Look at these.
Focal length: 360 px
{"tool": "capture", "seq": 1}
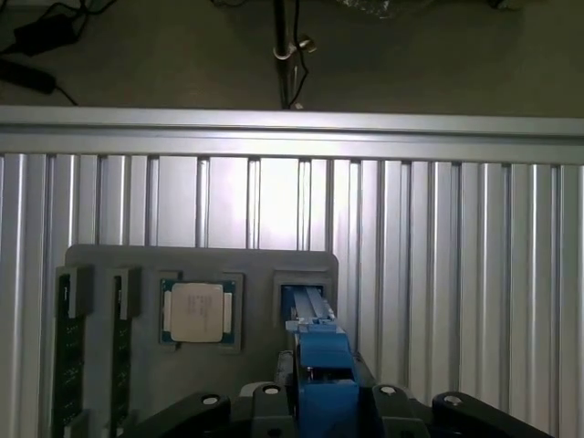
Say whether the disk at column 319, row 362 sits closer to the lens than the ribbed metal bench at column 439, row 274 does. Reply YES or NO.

YES

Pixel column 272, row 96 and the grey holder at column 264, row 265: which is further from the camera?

pixel column 272, row 96

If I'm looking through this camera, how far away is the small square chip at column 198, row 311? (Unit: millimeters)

254 millimeters

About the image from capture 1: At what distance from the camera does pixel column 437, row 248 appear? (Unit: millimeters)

279 millimeters

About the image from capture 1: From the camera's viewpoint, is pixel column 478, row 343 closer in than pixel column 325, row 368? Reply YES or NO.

NO

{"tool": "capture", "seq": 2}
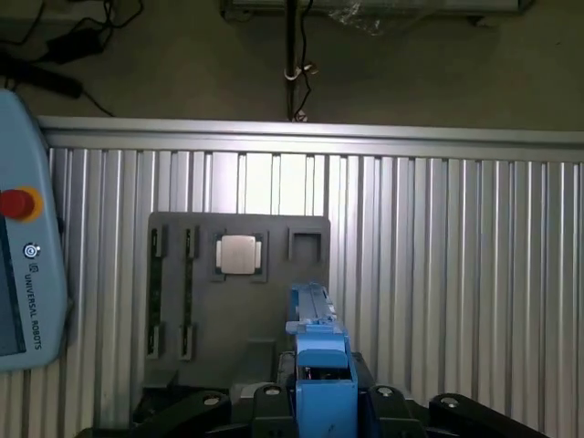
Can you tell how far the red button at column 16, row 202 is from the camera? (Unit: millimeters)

349 millimeters

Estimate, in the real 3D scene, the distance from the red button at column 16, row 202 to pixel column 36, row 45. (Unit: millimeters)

1234 millimeters

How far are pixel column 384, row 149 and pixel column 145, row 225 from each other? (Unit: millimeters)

289 millimeters

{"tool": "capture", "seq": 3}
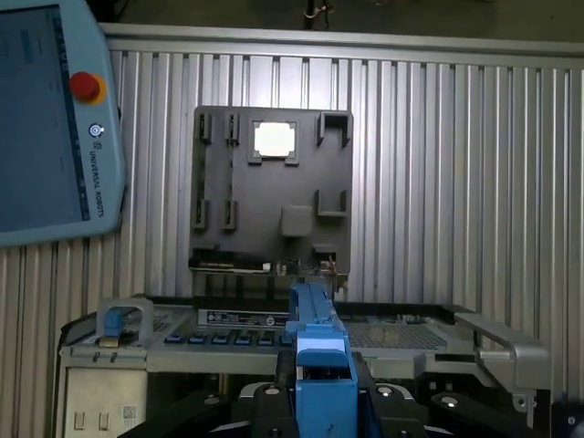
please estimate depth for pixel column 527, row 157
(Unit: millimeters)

478 millimeters

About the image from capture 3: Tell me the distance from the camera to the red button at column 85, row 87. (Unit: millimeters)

403 millimeters

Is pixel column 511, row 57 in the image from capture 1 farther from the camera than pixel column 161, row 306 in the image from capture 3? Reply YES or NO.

YES

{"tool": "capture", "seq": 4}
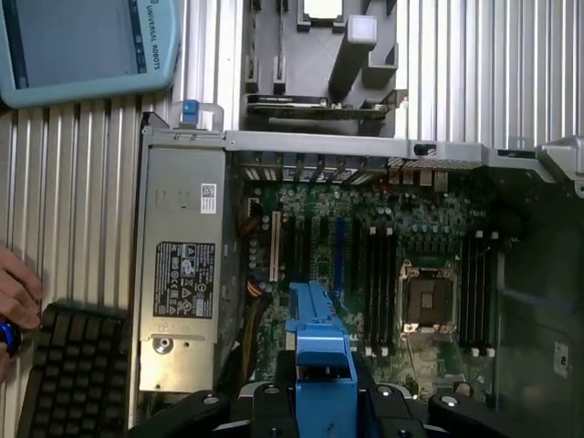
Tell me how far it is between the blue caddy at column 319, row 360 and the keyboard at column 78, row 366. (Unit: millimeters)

445 millimeters

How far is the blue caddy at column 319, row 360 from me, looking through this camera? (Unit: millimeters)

110 millimeters

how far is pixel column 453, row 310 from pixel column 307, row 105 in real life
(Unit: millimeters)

315 millimeters

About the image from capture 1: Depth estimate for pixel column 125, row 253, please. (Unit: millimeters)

269 millimeters

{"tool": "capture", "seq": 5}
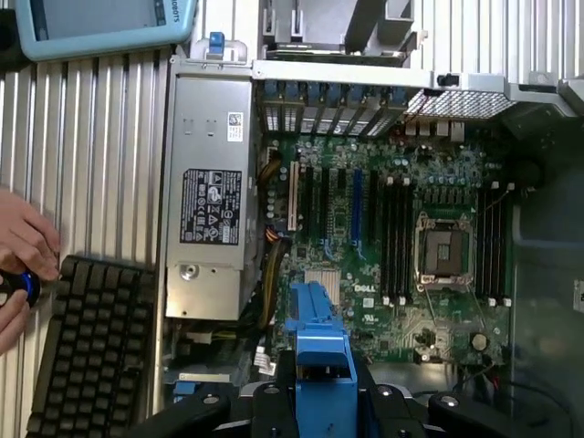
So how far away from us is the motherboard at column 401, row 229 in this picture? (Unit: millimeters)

461 millimeters

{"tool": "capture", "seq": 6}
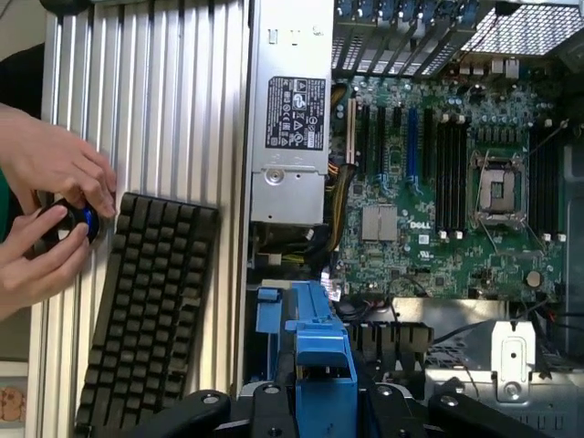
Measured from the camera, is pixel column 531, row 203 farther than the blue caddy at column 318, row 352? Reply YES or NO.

YES

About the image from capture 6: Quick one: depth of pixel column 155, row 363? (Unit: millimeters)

435 millimeters

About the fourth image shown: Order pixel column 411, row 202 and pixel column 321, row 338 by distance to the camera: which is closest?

pixel column 321, row 338

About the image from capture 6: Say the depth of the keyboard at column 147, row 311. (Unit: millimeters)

438 millimeters

